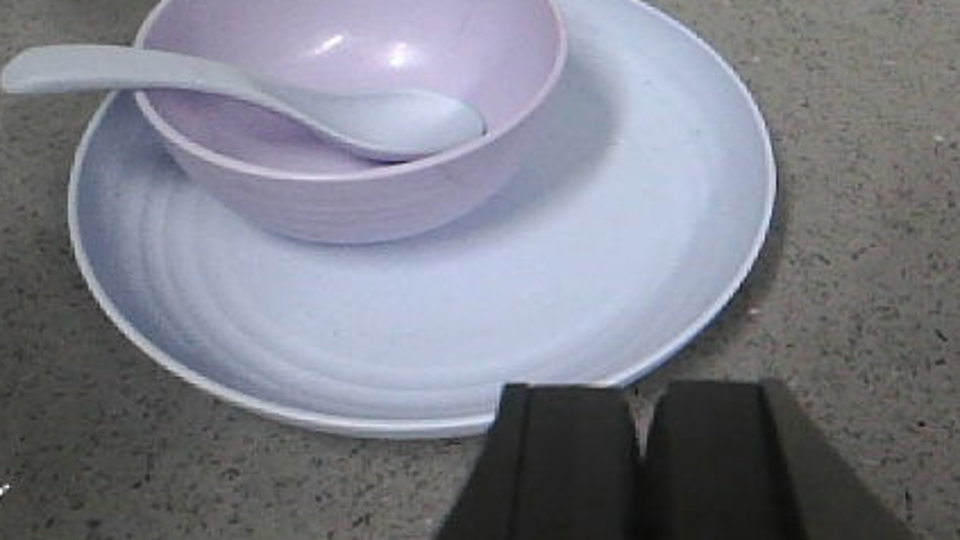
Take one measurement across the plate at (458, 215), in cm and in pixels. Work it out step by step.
True size ≈ 20.5 cm
Edge pixels: (110, 317), (764, 127)
Apparent size = √((764 − 110)² + (317 − 127)²) = 681 px
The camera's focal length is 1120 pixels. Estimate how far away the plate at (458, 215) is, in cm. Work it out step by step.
Depth = focal length × true size ÷ apparent size = 1120 × 20.5 ÷ 681 = 33.7 cm
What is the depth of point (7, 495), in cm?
29.2
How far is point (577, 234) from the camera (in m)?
0.37
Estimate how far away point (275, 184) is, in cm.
30.2
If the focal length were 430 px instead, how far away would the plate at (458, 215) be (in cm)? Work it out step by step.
Depth = focal length × true size ÷ apparent size = 430 × 20.5 ÷ 681 = 12.9 cm
